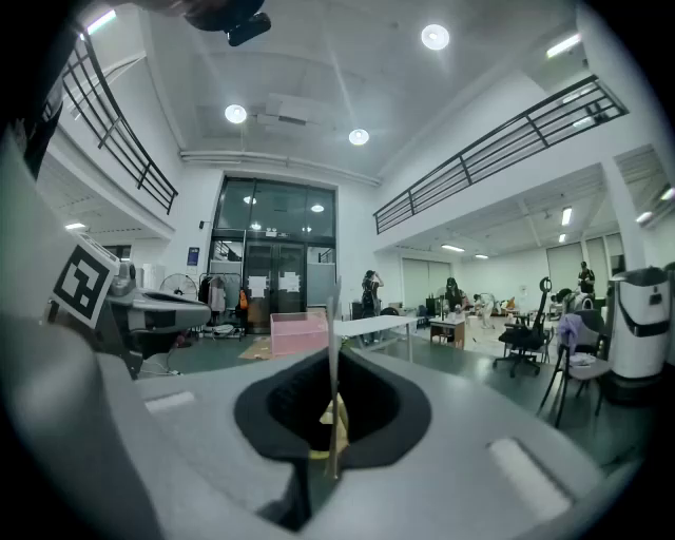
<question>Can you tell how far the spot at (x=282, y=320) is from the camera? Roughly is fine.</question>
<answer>About 87cm from the camera.</answer>
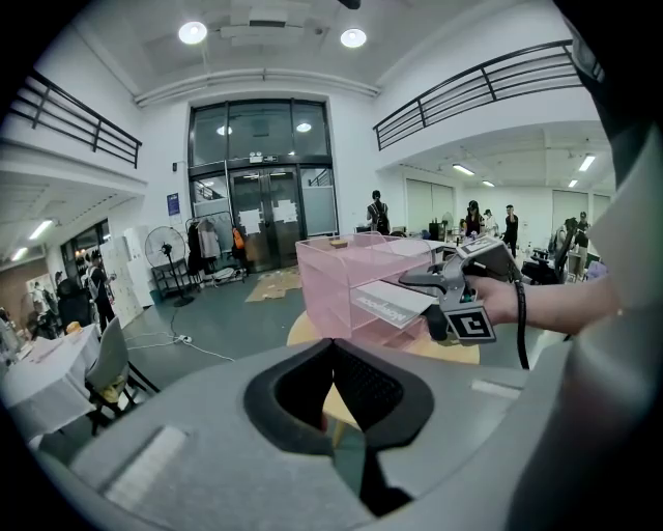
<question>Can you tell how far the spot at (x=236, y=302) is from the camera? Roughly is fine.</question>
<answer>About 236cm from the camera.</answer>
